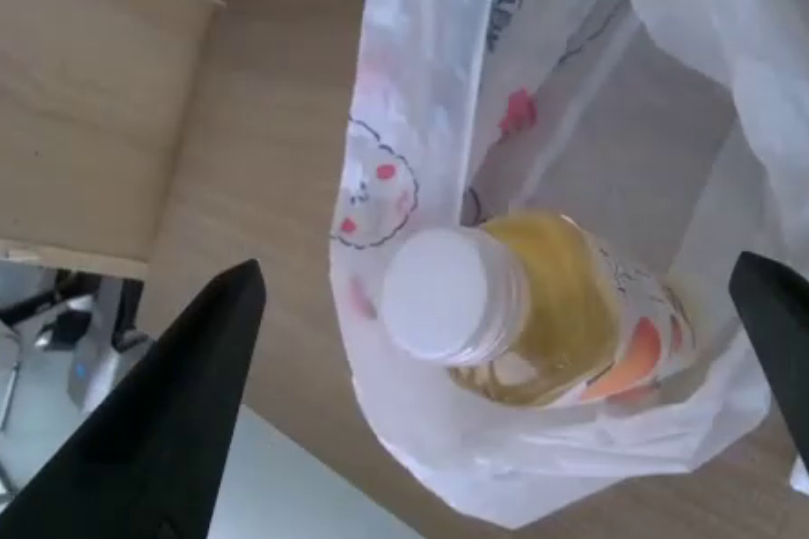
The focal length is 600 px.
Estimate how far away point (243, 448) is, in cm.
152.9
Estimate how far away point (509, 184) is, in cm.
34.5
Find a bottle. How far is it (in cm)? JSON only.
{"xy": [552, 326], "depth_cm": 18.1}
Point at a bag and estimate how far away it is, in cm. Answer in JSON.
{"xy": [625, 106], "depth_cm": 31.4}
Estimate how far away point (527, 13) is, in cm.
29.7
